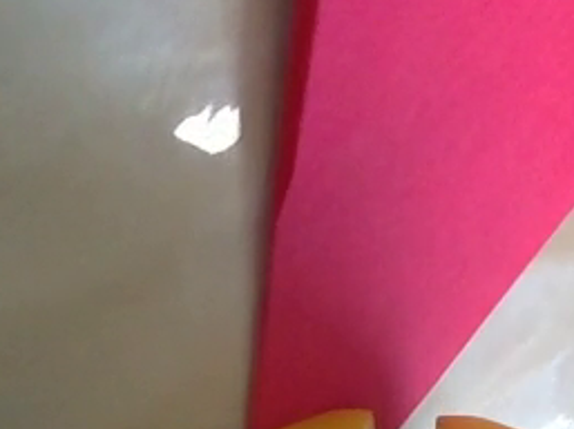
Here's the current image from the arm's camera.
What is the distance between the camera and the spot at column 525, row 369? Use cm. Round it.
About 11 cm from the camera.
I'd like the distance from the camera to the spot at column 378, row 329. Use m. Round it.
It's 0.09 m away.
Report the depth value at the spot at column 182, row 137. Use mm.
The spot at column 182, row 137 sits about 69 mm away.
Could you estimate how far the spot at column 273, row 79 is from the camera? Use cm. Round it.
That's 7 cm.
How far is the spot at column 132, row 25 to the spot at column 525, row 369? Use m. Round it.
Around 0.07 m.
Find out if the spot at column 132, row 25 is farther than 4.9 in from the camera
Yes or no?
no
